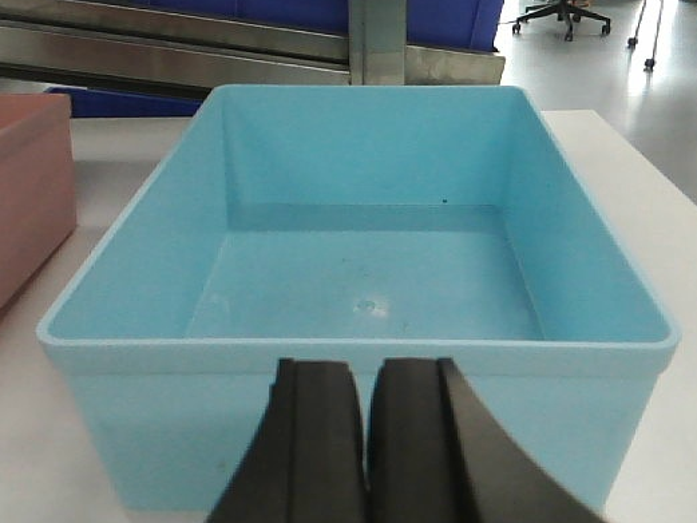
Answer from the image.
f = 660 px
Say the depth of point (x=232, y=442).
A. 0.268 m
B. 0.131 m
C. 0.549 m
A. 0.268 m
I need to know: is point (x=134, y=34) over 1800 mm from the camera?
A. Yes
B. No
B. No
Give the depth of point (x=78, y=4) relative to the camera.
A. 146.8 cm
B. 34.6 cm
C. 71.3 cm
C. 71.3 cm
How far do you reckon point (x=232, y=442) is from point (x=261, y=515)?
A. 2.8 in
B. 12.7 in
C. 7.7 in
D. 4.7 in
C. 7.7 in
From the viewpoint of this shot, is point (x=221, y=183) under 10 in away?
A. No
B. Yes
A. No
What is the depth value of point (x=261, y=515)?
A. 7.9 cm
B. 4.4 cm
A. 7.9 cm
